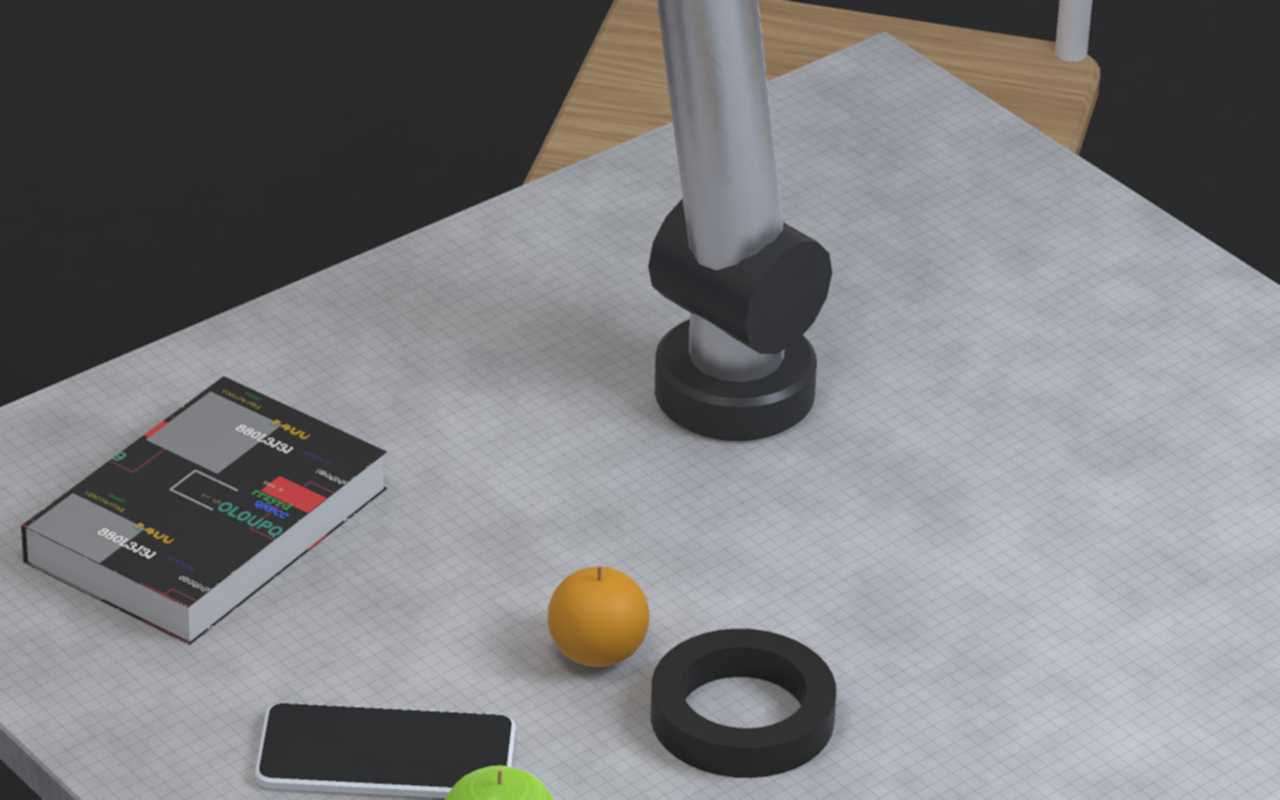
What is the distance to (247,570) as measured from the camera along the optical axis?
2.918 meters

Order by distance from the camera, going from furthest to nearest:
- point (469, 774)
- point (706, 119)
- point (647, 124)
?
point (647, 124), point (706, 119), point (469, 774)

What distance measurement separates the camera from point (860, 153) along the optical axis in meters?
3.352

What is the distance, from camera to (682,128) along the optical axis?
9.650 feet

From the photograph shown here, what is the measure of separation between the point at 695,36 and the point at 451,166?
1910mm

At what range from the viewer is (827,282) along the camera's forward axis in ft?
10.013

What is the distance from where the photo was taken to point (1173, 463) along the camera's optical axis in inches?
120.70

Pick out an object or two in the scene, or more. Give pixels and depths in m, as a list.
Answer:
- phone [378,749]: 2.804 m

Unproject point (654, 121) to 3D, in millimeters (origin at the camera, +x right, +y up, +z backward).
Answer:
(12, 239, -4010)

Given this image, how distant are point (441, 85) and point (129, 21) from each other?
0.354 meters

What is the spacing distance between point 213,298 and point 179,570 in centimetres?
169.4

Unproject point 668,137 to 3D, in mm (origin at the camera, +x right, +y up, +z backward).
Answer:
(20, 189, -3363)

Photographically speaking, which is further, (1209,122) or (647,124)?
(1209,122)

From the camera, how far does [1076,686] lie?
288.0 cm

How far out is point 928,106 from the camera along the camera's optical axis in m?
3.405

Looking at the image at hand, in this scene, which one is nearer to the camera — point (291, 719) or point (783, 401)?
point (291, 719)

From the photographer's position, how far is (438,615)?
2920mm

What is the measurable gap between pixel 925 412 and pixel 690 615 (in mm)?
269
